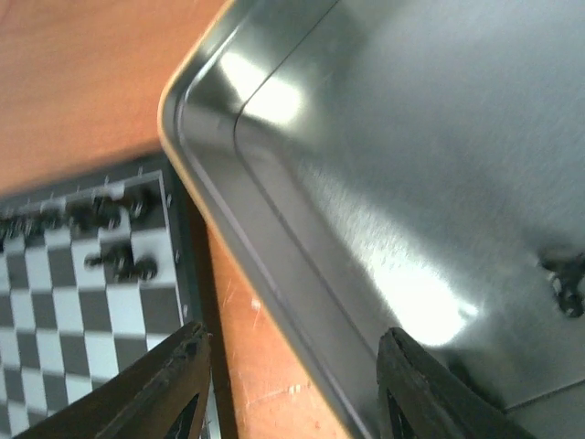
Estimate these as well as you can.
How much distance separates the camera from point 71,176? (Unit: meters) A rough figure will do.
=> ~0.24 m
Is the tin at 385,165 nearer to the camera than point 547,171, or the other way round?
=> point 547,171
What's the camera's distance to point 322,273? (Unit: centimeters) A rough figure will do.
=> ~18 cm
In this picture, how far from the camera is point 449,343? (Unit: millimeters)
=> ~152 mm
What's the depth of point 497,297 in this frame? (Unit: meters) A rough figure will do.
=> ~0.14 m
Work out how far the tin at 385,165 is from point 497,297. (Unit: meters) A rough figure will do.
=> ~0.07 m
